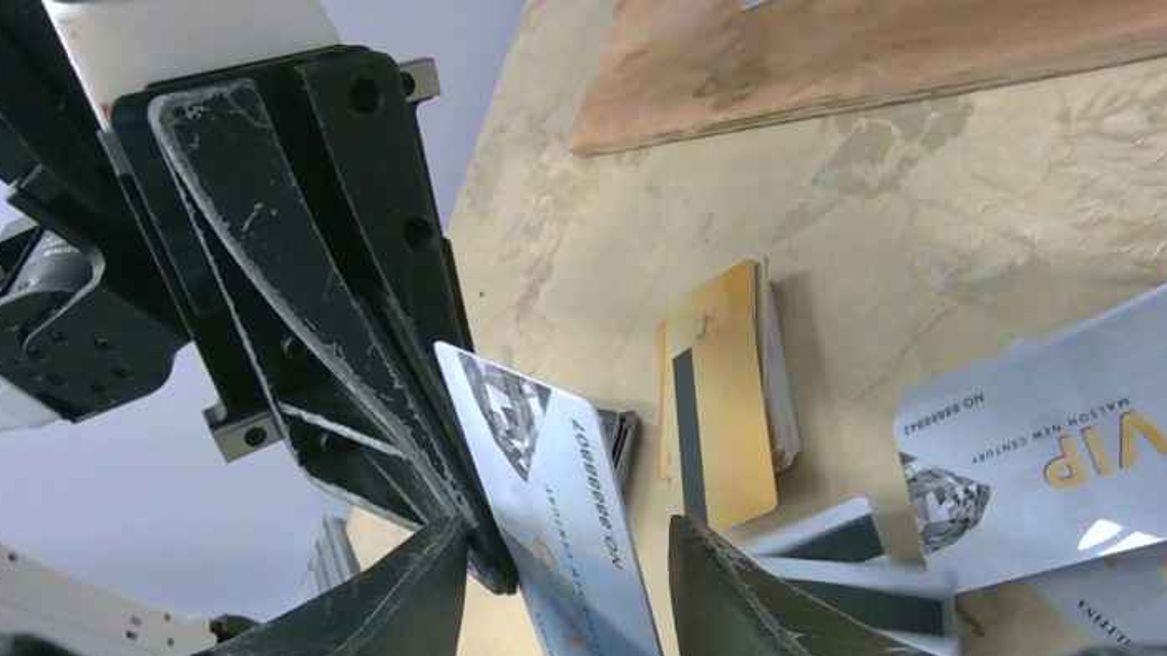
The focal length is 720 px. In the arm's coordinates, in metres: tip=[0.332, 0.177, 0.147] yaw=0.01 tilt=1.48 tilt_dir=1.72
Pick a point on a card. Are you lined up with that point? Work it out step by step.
Card: pixel (532, 427)
Spot straight below the gripper: (563, 536)
Gap right in the image ≈ 0.032 m (as if seen from straight overhead; perspective puts the point's pixel left of the landing spot)
Gap up in the image ≈ 0.001 m
Image right, in the arm's axes = (cos(yaw), sin(yaw)) = (cos(0.01), sin(0.01)) = (1.000, 0.010)
Image up, in the arm's axes = (-sin(yaw), cos(yaw)) = (-0.010, 1.000)
Move = gap right × image right + gap up × image up = 0.032 × (1.000, 0.010) + 0.001 × (-0.010, 1.000) = (0.032, 0.001) m
New position = tip + move = (0.332, 0.177) + (0.032, 0.001) = (0.364, 0.178) m
Length of the move = √(0.032² + 0.001²) = 0.032 m
Lined up (within 0.02 m)? 0.032 ≥ 0.02, so no
